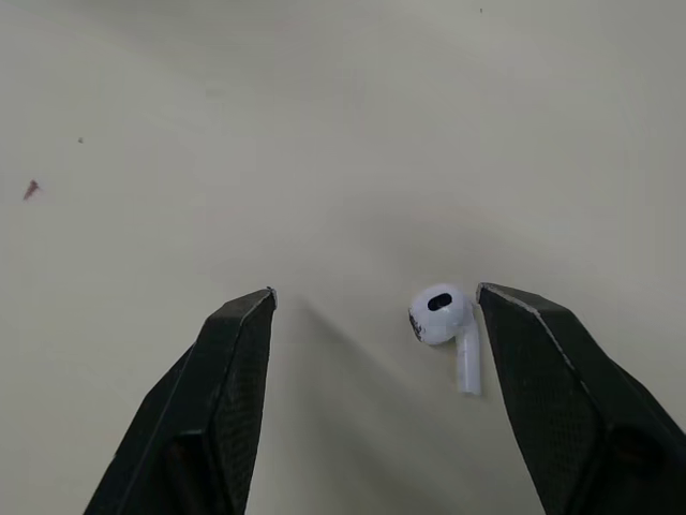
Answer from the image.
pixel 451,293 z-depth	111mm
the loose white earbud at 442,318 z-depth	108mm
pixel 528,403 distance to camera	76mm
range to pixel 445,412	104mm
camera depth of pixel 336,446	101mm
pixel 521,429 distance from viewpoint	79mm
